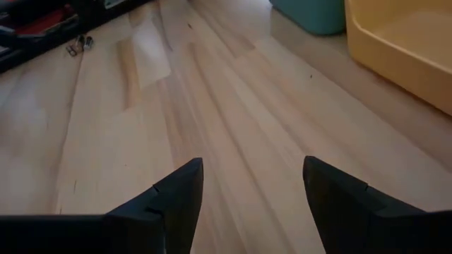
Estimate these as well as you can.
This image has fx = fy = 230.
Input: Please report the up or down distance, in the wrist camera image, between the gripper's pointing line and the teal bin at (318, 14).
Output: Approximately 7.9 centimeters up.
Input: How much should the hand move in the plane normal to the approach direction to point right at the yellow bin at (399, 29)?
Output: It's 13.4 centimeters right and 6.6 centimeters up in the gripper's frame.
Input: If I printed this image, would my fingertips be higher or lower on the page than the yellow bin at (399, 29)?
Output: The fingertips are lower in the image.
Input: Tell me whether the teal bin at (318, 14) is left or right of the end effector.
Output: The teal bin at (318, 14)? right.
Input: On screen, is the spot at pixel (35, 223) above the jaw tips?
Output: No.
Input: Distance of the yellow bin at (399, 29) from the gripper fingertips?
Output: roughly 18.9 centimeters
